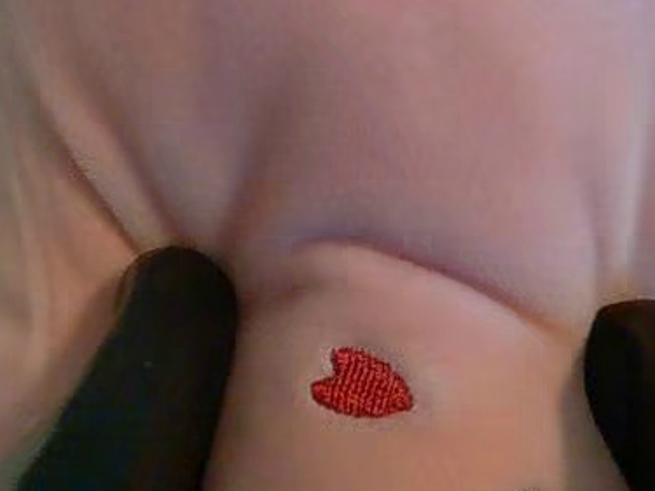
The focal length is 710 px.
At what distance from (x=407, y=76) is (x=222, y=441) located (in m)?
0.046

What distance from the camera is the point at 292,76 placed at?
0.266ft

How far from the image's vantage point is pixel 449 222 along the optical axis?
0.083 meters

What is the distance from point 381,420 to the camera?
7.7cm

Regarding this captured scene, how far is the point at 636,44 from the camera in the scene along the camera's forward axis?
0.273 ft

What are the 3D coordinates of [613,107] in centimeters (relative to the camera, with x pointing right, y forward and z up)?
(3.4, 8.4, 1.6)

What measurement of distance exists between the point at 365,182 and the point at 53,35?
44 millimetres

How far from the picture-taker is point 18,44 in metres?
0.096

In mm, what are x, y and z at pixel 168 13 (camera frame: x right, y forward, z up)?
(-18, 83, 27)

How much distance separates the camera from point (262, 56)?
81 mm

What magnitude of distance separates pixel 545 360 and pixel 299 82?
0.146 feet

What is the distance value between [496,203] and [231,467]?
4.2 cm

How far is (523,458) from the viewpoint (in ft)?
0.258

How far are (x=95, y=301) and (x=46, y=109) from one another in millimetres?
26

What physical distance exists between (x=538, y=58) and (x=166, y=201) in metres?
0.050

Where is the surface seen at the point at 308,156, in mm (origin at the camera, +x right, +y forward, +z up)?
(-2, 84, 10)

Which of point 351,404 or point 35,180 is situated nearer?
point 351,404

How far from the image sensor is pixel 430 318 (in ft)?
0.269

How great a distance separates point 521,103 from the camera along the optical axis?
80mm

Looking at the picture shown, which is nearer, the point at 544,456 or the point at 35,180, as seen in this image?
the point at 544,456
